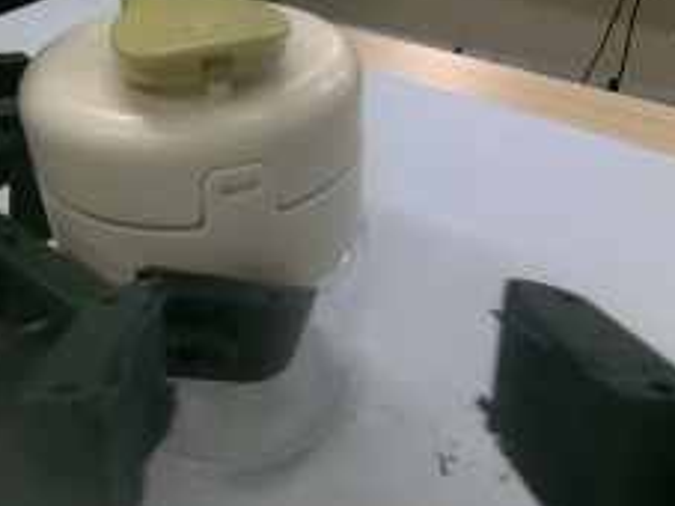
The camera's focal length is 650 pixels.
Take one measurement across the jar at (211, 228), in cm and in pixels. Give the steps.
Real size ≈ 7.1 cm
Endpoints: (51, 231), (360, 226)
Size in the image = √((360 - 51)² + (231 - 226)²) = 309 px
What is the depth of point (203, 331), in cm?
12.7
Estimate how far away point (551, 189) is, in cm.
30.2
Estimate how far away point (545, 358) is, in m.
0.08
